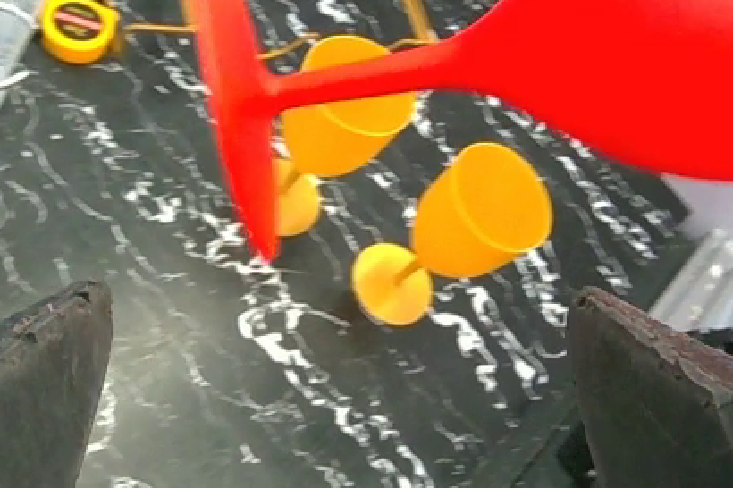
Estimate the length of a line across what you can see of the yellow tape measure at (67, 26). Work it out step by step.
Physical size ≈ 6.2 cm
Opposite edges: (40, 17), (116, 43)
Apparent size = √((116 - 40)² + (43 - 17)²) = 80 px
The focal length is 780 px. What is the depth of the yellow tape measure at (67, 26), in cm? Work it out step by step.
Distance from the camera = focal length · physical size / apparent size = 780 · 6.2 / 80 = 60.5 cm
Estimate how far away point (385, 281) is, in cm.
66.0
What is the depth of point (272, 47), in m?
0.736
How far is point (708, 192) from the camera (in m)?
0.882
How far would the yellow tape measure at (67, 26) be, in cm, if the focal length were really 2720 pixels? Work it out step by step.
Distance from the camera = focal length · physical size / apparent size = 2720 · 6.2 / 80 = 210.8 cm
